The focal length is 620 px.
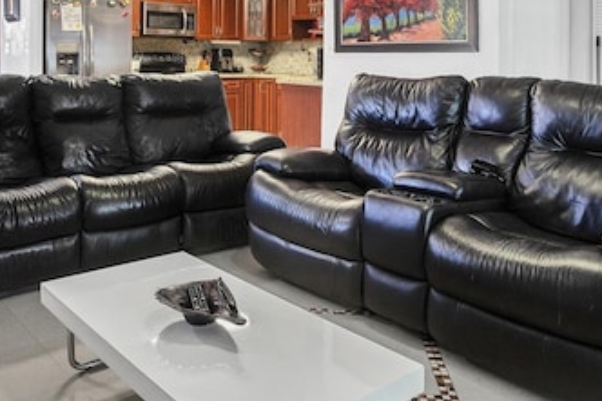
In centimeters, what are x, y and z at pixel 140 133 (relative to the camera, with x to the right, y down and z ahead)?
(-101, -42, 379)

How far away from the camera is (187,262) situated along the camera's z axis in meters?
2.43

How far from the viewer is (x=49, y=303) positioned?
2041 mm

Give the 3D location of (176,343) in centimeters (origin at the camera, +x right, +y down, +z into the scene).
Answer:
(-34, 39, 170)

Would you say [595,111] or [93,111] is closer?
[595,111]

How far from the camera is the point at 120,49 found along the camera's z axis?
6.61 m

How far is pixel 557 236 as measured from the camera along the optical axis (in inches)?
104

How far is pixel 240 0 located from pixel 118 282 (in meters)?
6.35

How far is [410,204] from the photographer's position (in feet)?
8.11

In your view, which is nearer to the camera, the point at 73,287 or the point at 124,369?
the point at 124,369

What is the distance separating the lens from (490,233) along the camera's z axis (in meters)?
2.30

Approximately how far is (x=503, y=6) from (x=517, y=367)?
2925 millimetres

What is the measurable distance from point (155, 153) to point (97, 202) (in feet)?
2.86

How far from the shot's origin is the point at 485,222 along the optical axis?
2.49 meters

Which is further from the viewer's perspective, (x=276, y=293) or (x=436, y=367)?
(x=276, y=293)

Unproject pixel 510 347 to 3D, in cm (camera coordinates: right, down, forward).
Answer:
(69, 48, 217)

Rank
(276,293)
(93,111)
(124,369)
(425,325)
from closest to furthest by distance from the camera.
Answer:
1. (124,369)
2. (425,325)
3. (276,293)
4. (93,111)

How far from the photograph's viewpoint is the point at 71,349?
7.16ft

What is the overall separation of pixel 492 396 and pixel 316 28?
6.28m

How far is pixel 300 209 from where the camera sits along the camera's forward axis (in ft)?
9.57

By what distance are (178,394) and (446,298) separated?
1.24 m

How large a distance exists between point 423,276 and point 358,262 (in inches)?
13.5

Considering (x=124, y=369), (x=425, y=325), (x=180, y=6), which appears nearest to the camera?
(x=124, y=369)
